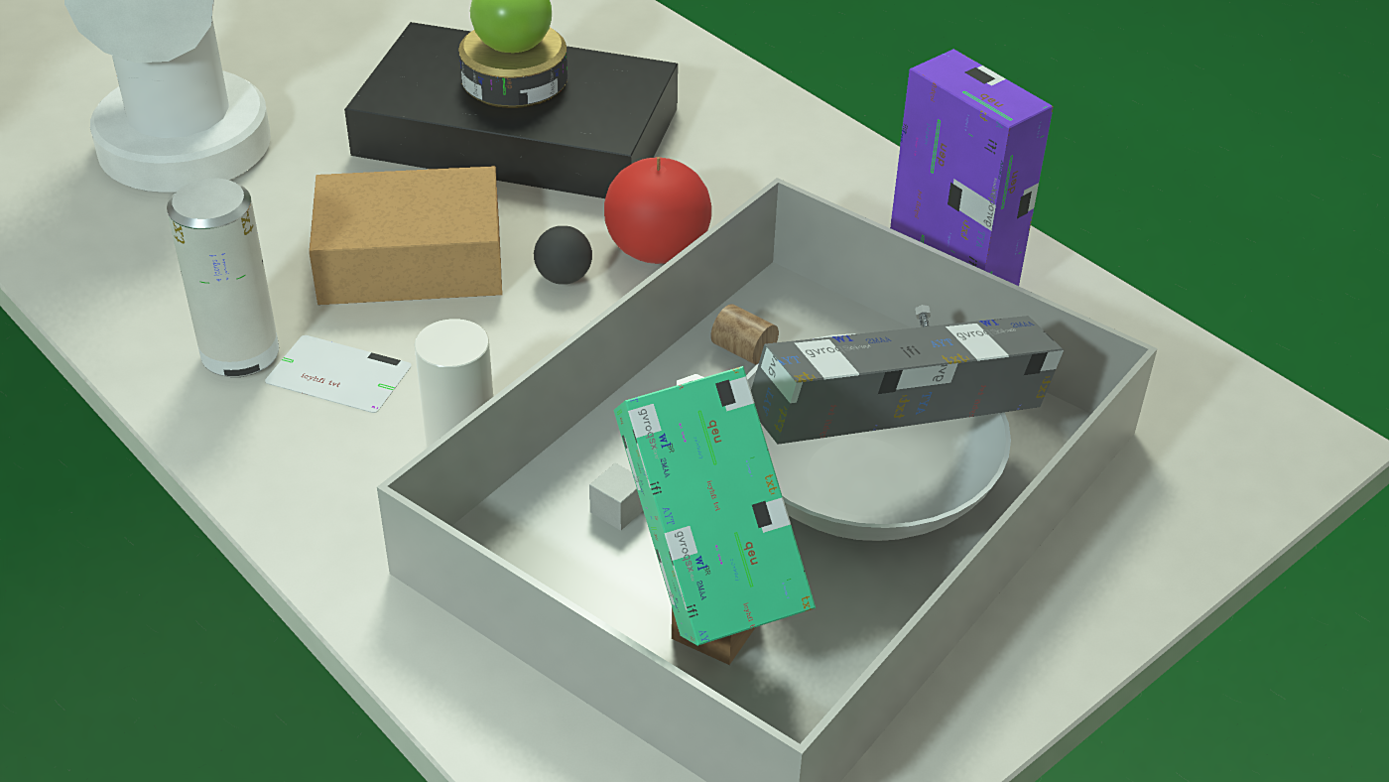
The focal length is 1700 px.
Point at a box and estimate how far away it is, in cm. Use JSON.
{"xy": [522, 142], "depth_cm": 130.9}
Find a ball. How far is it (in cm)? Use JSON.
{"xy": [563, 254], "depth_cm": 121.6}
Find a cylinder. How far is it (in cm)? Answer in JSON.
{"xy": [742, 332], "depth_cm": 116.4}
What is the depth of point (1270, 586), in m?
2.145
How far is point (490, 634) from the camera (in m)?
0.994
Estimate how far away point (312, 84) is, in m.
1.439
